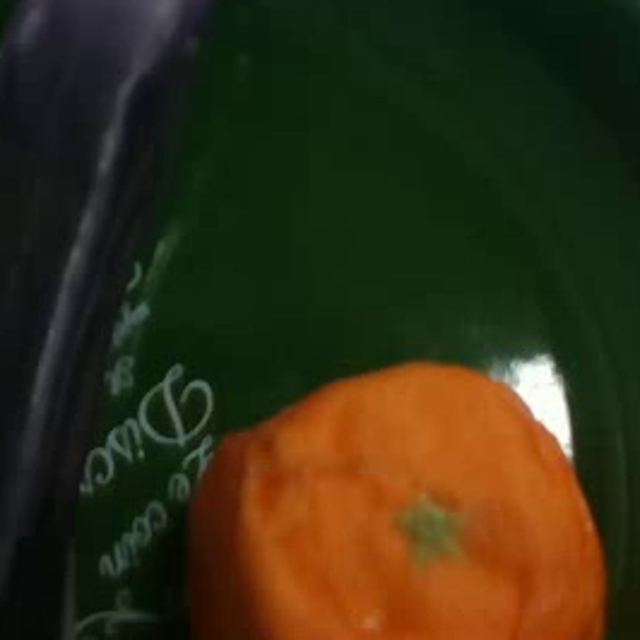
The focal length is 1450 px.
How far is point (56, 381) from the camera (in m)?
0.22
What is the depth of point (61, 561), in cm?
21.8
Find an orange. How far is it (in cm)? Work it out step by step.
Position in the image: (400, 569)
Endpoints: (193, 638), (597, 537)
Apparent size = sqrt((597 - 193)**2 + (638 - 537)**2) = 416 px
Physical size ~ 6.0 cm
Distance = focal length * physical size / apparent size = 1450 * 6.0 / 416 = 20.9 cm
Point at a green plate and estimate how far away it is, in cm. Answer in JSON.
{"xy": [475, 147], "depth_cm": 25.8}
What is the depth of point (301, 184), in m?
0.26
